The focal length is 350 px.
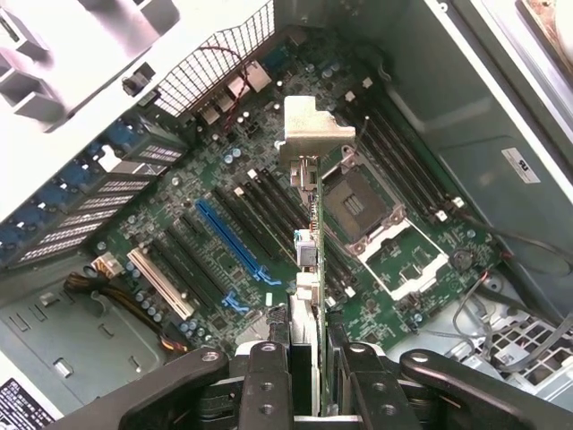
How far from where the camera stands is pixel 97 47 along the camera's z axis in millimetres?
348

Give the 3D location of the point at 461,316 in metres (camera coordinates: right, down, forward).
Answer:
(0.191, 0.105, 0.380)

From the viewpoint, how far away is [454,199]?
33.7 centimetres

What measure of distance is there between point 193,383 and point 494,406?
73 millimetres

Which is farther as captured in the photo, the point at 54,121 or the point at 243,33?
the point at 54,121

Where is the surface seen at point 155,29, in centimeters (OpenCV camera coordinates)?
(-12.8, -18.7, 34.3)

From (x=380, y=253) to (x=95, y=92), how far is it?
0.331 m

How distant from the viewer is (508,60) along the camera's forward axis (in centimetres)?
19.4

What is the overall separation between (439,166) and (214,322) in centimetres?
27.5

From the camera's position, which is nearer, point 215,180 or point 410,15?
point 410,15

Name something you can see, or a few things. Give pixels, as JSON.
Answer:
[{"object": "gpu", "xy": [315, 225]}]

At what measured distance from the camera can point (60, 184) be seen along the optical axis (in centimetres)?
23.4

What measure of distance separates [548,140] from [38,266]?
1.226ft

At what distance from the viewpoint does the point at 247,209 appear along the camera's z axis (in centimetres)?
34.6

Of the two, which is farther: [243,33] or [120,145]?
[243,33]

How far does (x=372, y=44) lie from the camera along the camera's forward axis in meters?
0.301

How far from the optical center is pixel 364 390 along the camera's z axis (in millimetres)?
84

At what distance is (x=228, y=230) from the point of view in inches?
13.73
